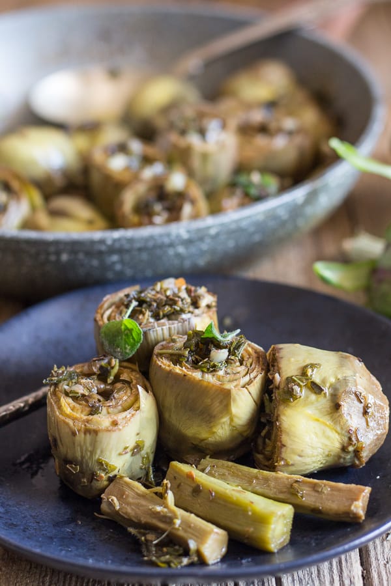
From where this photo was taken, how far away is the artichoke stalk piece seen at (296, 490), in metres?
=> approx. 0.442 m
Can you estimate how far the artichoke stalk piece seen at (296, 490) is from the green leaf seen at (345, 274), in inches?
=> approx. 8.0 in
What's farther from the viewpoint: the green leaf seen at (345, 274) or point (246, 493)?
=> the green leaf seen at (345, 274)
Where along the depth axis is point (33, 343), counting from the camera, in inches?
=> approx. 21.8 in
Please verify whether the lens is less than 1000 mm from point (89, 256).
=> yes
